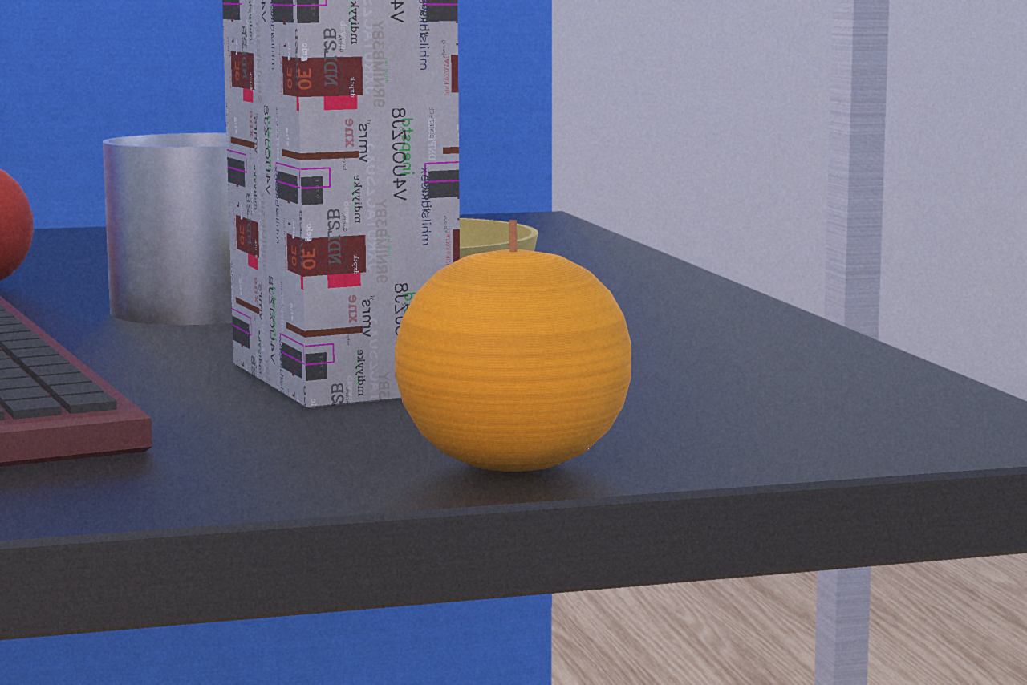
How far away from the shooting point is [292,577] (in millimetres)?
574

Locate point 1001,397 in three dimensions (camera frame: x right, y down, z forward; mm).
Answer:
(188, 21, 738)

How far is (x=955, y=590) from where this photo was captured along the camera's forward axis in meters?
2.922

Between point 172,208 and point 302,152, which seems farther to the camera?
point 172,208

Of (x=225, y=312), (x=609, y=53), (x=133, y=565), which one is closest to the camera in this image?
(x=133, y=565)

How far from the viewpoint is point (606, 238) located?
1200 millimetres

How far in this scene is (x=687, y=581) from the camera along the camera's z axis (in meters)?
0.608

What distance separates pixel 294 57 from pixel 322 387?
0.124 m

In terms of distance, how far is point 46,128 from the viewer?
1.316 m

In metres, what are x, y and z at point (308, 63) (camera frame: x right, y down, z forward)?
(-0.075, -0.102, 0.699)

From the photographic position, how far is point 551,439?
60.2 centimetres

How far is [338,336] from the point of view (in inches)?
28.43

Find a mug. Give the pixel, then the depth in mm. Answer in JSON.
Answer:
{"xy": [168, 229], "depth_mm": 892}

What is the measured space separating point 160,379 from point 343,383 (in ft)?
0.305

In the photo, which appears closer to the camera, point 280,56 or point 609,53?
point 280,56

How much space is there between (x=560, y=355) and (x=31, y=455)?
184 mm

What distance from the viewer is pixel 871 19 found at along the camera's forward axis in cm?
201.5

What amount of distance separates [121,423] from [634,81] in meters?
3.668
